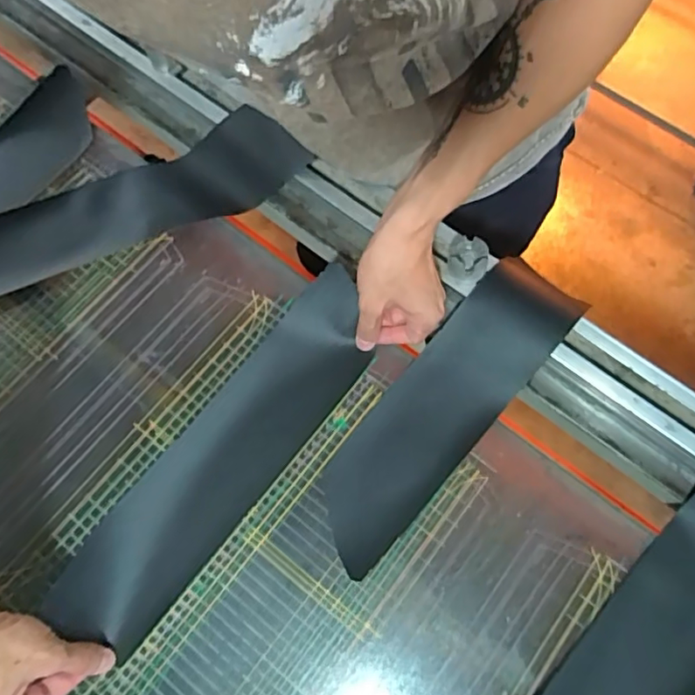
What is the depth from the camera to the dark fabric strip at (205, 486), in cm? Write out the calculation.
Edge pixels: (353, 283), (61, 637)
True span parallel to the image plane ≈ 40.7 cm
Apparent span = √((353 − 61)² + (637 − 283)²) = 459 px
Focal length ≈ 560 px
Distance = focal length × true span ÷ apparent span = 560 × 40.7 ÷ 459 = 49.7 cm
